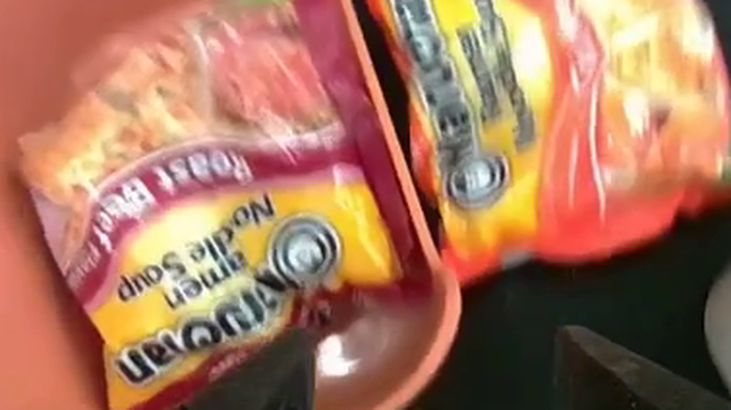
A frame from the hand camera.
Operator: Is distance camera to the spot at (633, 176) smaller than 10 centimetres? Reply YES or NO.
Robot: NO
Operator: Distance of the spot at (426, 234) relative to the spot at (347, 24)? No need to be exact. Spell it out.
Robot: seven centimetres
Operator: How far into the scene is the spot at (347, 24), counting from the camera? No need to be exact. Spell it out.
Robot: twenty-one centimetres
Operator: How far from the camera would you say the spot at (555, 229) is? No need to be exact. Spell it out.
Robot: twenty centimetres
